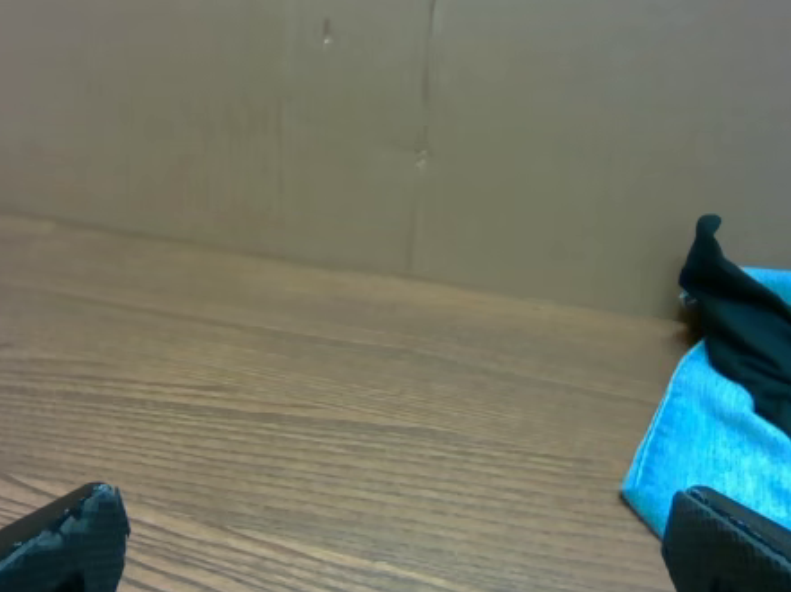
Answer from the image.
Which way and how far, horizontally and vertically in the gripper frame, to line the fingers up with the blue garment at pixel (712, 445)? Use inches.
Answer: Aligning the claw with the blue garment at pixel (712, 445) in the end effector's frame takes 8.7 inches right and 7.4 inches down.
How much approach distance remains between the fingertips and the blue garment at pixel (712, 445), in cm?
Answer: Something like 25.8 centimeters.
